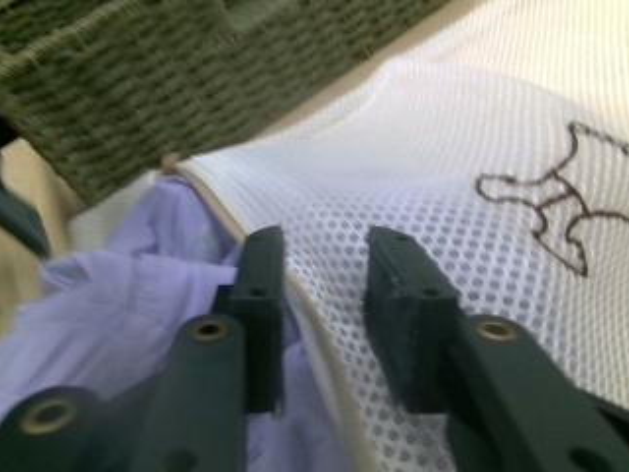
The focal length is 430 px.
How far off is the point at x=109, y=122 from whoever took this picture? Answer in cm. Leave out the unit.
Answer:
26.5
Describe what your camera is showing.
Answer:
My dark gripper fingers are over a white mesh bag with brown stitching, with purple fabric on the left and a woven basket behind.
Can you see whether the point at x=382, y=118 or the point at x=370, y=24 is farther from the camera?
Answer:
point at x=370, y=24
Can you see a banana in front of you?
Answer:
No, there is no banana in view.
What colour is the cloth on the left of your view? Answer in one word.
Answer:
Purple
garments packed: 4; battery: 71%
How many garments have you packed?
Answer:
4 garments
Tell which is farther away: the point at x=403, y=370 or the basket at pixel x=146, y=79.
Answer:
basket at pixel x=146, y=79
